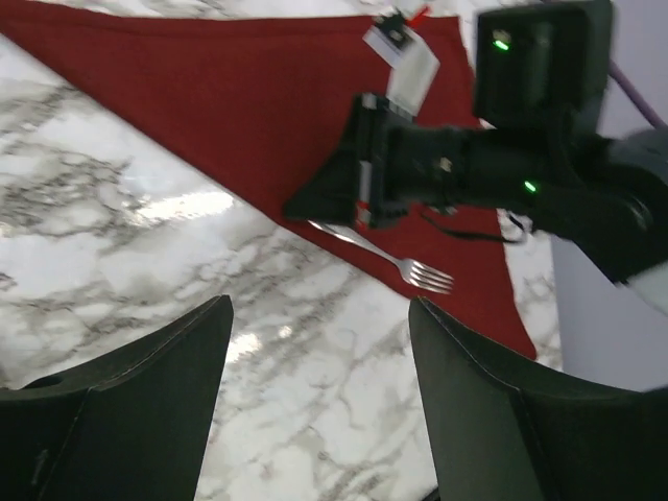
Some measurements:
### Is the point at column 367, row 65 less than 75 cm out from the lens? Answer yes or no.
yes

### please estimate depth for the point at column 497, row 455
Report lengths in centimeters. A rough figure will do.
7 cm

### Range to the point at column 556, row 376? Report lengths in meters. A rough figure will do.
0.08 m

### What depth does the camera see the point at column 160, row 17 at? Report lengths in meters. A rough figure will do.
0.30 m

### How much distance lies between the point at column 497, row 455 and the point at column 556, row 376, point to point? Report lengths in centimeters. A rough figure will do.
2 cm

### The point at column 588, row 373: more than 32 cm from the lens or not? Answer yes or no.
yes

